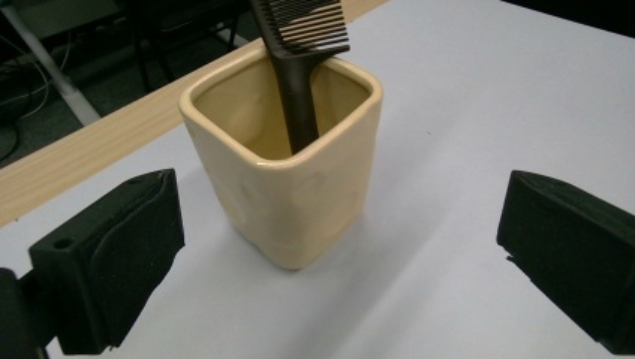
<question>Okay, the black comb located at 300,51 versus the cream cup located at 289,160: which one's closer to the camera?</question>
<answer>The cream cup.</answer>
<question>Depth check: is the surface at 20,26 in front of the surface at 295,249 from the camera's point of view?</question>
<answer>No.</answer>
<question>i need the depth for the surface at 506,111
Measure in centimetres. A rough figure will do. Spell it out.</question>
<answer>Thirty-one centimetres.</answer>
